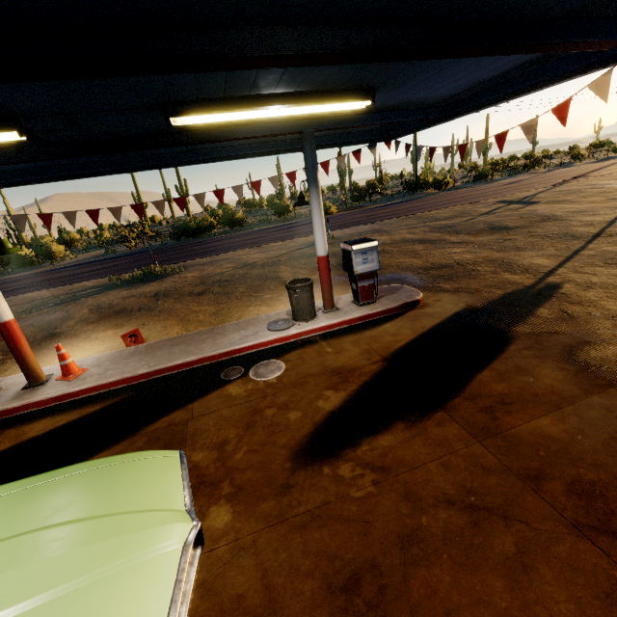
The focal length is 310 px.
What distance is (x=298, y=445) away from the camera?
3986mm

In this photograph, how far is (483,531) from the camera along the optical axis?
9.06 feet

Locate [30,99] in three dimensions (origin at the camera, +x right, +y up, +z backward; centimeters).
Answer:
(-290, 217, -321)

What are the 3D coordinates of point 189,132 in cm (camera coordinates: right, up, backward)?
(-214, 316, -554)

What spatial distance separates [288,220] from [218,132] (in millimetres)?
23120

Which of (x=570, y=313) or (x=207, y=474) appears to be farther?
(x=570, y=313)

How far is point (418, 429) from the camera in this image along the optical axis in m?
3.96

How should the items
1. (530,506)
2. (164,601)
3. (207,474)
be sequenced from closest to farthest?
(164,601) < (530,506) < (207,474)

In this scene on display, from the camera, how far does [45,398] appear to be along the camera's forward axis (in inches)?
222

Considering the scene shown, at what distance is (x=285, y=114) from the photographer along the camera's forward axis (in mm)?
4539

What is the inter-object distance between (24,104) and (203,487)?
4.66m

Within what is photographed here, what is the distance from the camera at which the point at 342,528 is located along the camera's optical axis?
2.96m

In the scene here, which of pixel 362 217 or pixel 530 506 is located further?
pixel 362 217

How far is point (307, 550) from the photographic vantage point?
9.25 ft

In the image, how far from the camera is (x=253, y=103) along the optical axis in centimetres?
419

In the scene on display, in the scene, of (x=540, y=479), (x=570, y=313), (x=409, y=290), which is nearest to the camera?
(x=540, y=479)

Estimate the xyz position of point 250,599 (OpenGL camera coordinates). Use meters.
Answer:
(-0.48, -2.39, -2.54)

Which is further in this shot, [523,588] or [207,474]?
[207,474]

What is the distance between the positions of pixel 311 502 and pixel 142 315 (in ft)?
27.5

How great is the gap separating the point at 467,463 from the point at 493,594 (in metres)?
1.26

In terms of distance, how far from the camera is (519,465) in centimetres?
338

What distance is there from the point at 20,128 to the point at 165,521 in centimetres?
453

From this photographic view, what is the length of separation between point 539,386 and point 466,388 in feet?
3.18
